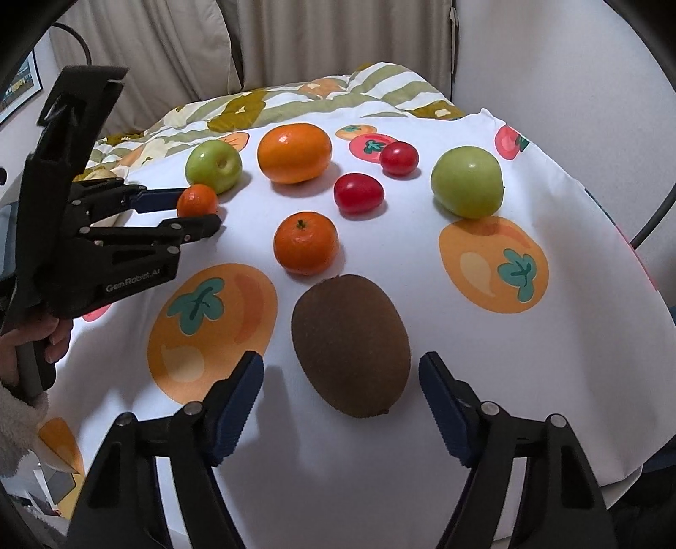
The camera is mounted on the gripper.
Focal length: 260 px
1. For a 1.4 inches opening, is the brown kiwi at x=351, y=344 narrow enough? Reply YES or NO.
NO
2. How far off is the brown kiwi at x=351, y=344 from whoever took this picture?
9.7 centimetres
